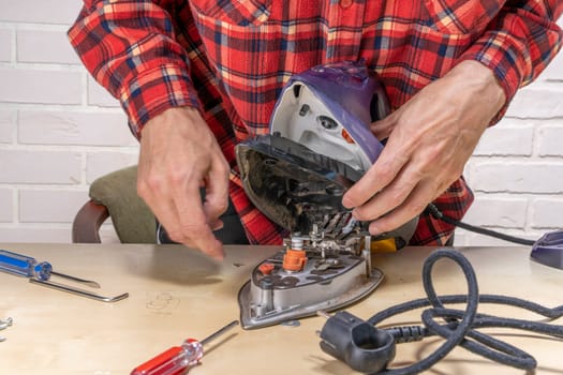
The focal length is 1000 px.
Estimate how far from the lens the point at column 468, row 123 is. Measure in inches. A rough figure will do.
45 inches, roughly.
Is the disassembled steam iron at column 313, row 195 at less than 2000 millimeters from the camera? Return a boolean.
true
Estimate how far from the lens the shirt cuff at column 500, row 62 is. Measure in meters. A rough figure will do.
About 1.17 meters.
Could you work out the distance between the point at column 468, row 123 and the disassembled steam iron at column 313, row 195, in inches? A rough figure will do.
It's about 8 inches.
